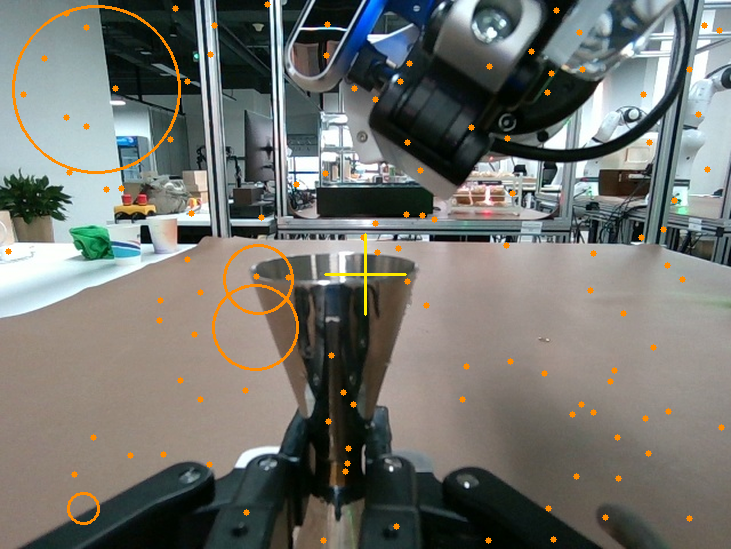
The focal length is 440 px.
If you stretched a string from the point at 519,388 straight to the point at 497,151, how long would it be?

Around 23.8 centimeters, point to point.

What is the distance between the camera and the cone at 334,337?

The cone at 334,337 sits about 11.1 centimeters away.

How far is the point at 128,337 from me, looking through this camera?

Around 51.0 centimeters.

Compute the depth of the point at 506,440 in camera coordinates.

31.7 centimeters, roughly.

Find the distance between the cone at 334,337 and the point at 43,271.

Approximately 100.8 centimeters.

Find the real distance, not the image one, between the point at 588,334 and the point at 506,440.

Around 26.8 centimeters, point to point.

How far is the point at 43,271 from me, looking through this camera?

Roughly 88.3 centimeters from the viewpoint.

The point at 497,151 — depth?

Depth: 23.4 centimeters.

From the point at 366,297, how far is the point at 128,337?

About 49.2 centimeters.

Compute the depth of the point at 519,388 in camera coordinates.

The depth is 39.3 centimeters.

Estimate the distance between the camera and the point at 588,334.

It's about 52.4 centimeters away.

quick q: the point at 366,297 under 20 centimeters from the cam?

Yes.

